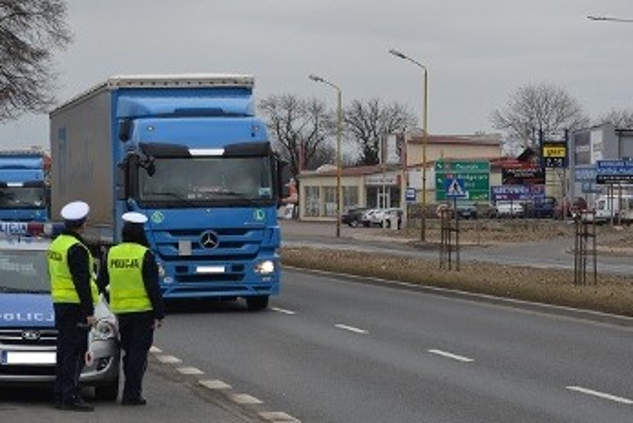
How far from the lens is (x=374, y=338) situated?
22427mm

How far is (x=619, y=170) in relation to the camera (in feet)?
243

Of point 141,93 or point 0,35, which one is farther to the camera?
point 0,35

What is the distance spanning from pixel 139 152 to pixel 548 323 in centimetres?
671

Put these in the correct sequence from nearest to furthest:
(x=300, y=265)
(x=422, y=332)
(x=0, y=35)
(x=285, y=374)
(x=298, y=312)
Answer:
(x=285, y=374)
(x=422, y=332)
(x=298, y=312)
(x=300, y=265)
(x=0, y=35)

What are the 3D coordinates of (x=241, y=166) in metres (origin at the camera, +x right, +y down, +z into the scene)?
(-1.16, -0.70, 26.62)

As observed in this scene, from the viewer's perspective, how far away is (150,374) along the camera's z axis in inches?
701

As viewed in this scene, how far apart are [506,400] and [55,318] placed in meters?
4.04

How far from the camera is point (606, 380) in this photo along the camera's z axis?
16.9 metres

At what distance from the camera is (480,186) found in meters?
75.8

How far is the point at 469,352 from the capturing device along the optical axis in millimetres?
20124

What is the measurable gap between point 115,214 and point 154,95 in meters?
1.97

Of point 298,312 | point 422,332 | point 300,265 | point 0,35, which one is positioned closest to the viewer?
point 422,332

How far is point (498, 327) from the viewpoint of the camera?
79.4 feet

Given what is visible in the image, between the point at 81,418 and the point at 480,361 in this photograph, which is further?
the point at 480,361

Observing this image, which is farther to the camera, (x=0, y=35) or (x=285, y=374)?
(x=0, y=35)

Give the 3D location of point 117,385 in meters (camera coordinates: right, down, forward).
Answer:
(-1.76, 1.54, 15.17)

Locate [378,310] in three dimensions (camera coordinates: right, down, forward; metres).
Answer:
(1.02, 1.63, 27.92)

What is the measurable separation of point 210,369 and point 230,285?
8.44 meters

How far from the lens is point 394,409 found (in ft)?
47.8

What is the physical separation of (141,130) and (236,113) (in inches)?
64.3

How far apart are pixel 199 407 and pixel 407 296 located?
57.8ft

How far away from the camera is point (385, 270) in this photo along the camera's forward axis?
39.3 metres
